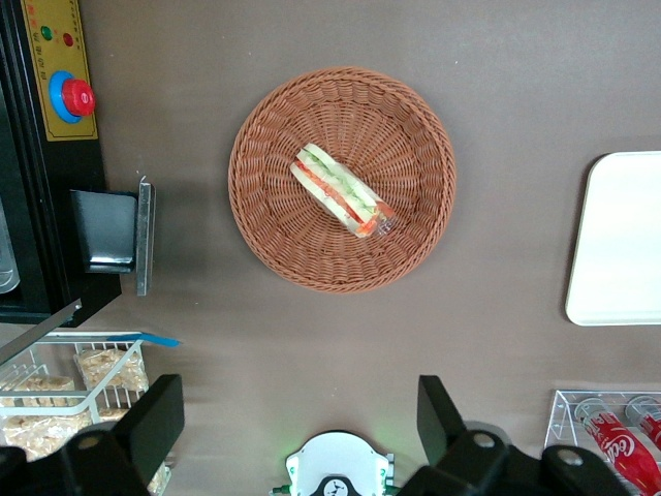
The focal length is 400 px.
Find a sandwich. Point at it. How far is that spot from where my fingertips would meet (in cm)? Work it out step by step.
Where the fingertips would meet: at (303, 381), depth ≈ 16.3 cm
Sandwich: at (342, 190), depth ≈ 47.6 cm
Ahead = object depth - fingertip depth = 47.6 - 16.3 = 31.3 cm
Right of the fingertips ≈ 2.3 cm
Down from the fingertips ≈ -12.7 cm
Distance = √(ahead² + right² + down²) = √(31.3² + 2.3² + (-12.7)²) = 33.9 cm
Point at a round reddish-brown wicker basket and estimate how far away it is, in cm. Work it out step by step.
Location: (413, 238)
Edges: (228, 180), (455, 180)
Span in the image = 455 - 228 = 227 px
Real span ≈ 29.2 cm
Distance = focal length × real span / span in the image = 400 × 29.2 / 227 = 51.5 cm
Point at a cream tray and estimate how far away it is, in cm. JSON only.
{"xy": [621, 243], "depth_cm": 58.4}
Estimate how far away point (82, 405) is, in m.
0.515
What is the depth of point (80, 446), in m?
0.102
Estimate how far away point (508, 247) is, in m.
0.596
